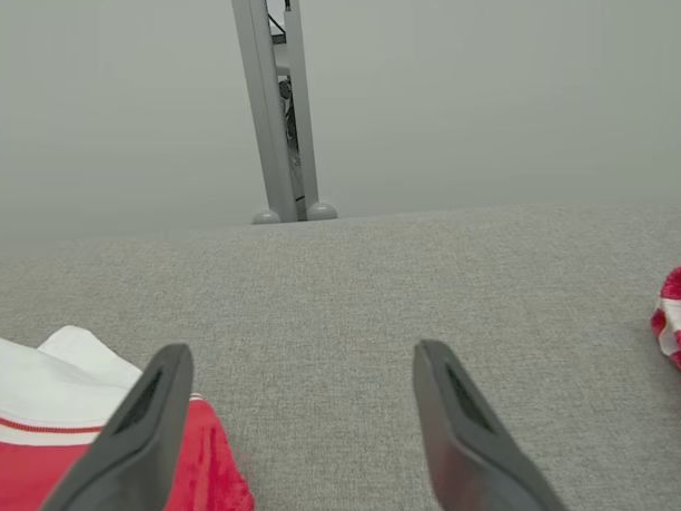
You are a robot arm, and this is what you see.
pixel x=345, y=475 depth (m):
0.213
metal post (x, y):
x=275, y=43
